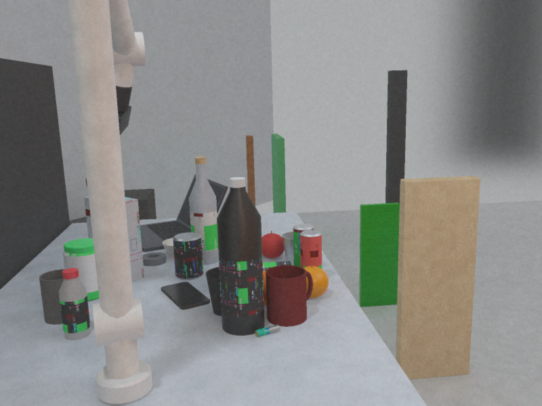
By my estimate, the phone at 185,295 is 1.23 meters from the camera.
Of the bottle at 204,213 and point 152,354, the lower depth value goes to point 152,354.
The photo places point 256,318 at a depth of 1.04 meters.
The scene depth at the can at 311,248 is 1.26 meters.
Of point 89,256 and point 422,319, the camera is closer to point 89,256.
